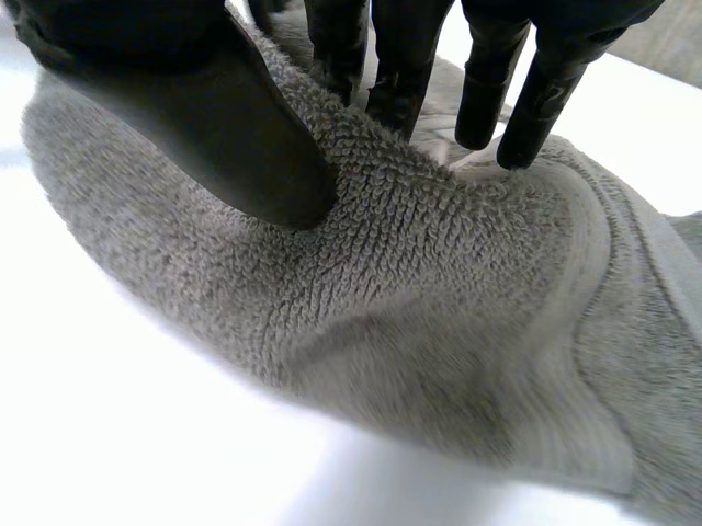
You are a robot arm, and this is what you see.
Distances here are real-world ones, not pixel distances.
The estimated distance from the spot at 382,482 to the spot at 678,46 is 68.7 centimeters.
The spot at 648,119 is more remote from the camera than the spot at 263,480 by 26.8 centimeters.
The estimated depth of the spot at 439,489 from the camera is 19.2 centimeters.
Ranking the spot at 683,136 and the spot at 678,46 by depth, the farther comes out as the spot at 678,46.
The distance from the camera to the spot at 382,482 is 19.2 centimeters.
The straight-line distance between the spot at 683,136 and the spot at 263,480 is 51.3 centimeters.
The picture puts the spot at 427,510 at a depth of 18.9 centimeters.
